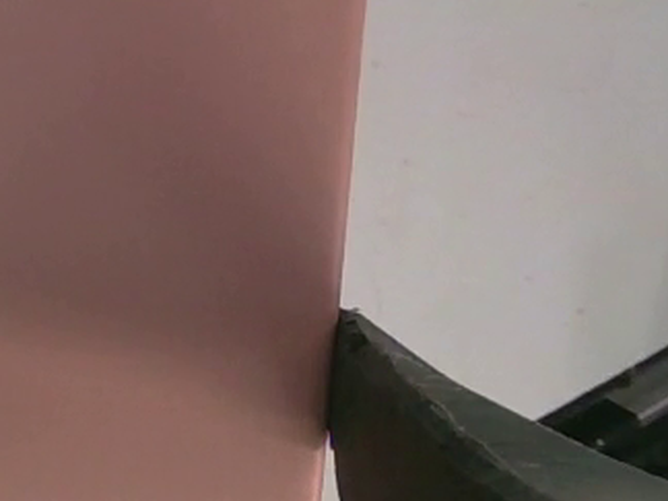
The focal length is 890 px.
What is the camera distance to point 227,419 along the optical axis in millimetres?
131

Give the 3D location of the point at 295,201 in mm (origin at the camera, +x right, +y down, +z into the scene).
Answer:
(-6, -7, 123)

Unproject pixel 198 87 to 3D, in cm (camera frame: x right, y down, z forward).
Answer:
(-1.8, -2.1, 11.5)

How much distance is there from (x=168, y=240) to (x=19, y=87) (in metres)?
0.029

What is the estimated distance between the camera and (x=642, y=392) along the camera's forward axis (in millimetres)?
506

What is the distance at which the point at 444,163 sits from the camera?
1.049ft

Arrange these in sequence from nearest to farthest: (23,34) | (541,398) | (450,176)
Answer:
1. (23,34)
2. (450,176)
3. (541,398)

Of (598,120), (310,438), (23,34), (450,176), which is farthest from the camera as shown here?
(598,120)

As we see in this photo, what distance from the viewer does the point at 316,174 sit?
0.403 feet

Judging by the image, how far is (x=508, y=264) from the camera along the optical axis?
374mm

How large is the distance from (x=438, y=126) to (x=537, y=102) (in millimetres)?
49

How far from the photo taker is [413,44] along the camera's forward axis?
0.284 metres

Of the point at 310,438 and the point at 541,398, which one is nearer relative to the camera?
the point at 310,438

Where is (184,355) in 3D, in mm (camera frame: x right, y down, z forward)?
(-22, 15, 126)

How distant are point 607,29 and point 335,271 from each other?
0.830 ft

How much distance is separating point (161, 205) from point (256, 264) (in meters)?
0.016

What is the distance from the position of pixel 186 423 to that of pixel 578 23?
0.833 feet

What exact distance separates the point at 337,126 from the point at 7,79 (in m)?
0.044

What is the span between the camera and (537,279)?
0.393m

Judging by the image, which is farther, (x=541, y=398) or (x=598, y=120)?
(x=541, y=398)

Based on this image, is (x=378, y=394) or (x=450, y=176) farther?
(x=450, y=176)

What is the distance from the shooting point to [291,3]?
115 mm

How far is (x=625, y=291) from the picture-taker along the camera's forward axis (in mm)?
449
